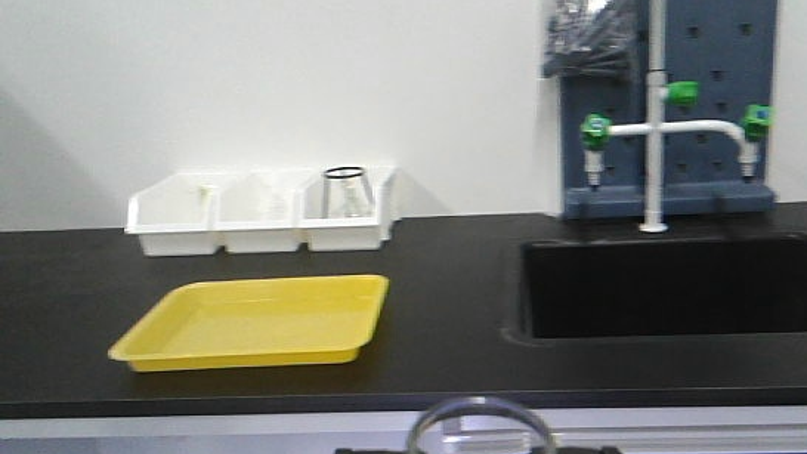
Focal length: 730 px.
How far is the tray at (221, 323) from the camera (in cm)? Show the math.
Actual size ≈ 33.5 cm
Edge pixels: (132, 328), (377, 317)
Size in pixels = √((377 - 132)² + (328 - 317)²) = 245 px
Distance from the camera = focal length × actual size / size in pixels = 730 × 33.5 / 245 = 99.8 cm
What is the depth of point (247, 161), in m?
1.525
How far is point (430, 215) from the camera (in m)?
1.545
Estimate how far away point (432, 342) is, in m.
0.973
